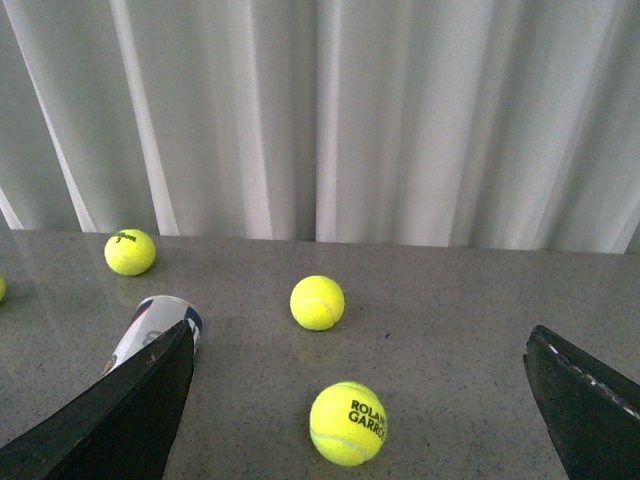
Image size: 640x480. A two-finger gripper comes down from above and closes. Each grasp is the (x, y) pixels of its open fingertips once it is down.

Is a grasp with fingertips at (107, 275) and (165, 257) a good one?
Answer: No

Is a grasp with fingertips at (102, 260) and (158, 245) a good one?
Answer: Yes

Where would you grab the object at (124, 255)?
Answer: [[99, 257], [160, 251]]

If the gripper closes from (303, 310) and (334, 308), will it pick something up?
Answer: No

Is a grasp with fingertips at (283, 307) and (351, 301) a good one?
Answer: Yes

